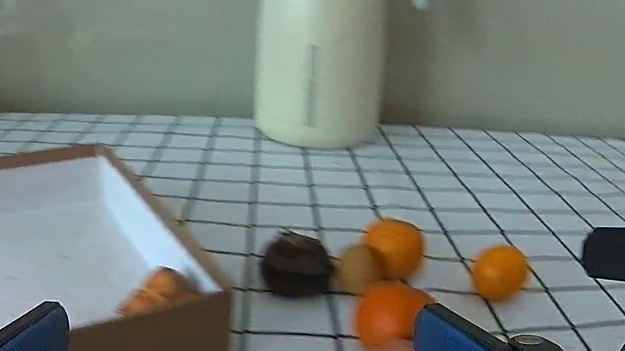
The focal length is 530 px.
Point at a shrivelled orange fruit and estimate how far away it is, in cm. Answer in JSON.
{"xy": [393, 239], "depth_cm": 29.5}
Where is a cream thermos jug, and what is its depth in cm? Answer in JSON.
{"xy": [319, 54], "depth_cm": 49.0}
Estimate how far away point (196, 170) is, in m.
0.47
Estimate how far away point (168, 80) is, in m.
0.65
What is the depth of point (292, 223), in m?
0.38
